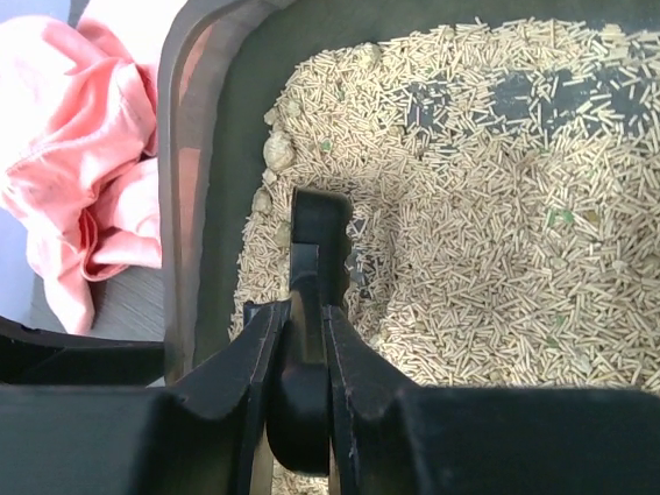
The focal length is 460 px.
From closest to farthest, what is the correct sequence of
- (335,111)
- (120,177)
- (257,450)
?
(257,450), (335,111), (120,177)

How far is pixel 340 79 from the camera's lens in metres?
0.268

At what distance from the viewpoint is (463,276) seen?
0.228 metres

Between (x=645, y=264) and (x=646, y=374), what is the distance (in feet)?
0.144

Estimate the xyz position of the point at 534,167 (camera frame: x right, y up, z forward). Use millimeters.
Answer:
(95, 37, 216)

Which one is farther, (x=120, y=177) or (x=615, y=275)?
(x=120, y=177)

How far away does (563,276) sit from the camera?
0.205m

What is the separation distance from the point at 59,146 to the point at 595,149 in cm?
35.4

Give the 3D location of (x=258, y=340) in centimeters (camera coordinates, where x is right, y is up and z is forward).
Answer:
(-1.7, -2.2, 10.8)

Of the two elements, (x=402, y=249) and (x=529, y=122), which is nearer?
(x=529, y=122)

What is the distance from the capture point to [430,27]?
0.244 meters

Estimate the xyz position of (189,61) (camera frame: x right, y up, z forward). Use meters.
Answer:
(-0.062, 0.082, 0.200)

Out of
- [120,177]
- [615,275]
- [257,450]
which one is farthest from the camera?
[120,177]

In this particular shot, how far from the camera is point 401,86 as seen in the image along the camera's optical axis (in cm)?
25.5

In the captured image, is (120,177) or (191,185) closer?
(191,185)

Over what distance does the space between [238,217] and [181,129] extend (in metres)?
0.067

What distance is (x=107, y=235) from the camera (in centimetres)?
40.5

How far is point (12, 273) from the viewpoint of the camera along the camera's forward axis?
57.1 centimetres

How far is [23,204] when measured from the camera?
0.338m

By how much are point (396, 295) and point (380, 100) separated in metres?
0.110

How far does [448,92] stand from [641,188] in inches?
3.91

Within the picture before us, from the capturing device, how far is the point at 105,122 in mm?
360

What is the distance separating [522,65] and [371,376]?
0.193 metres
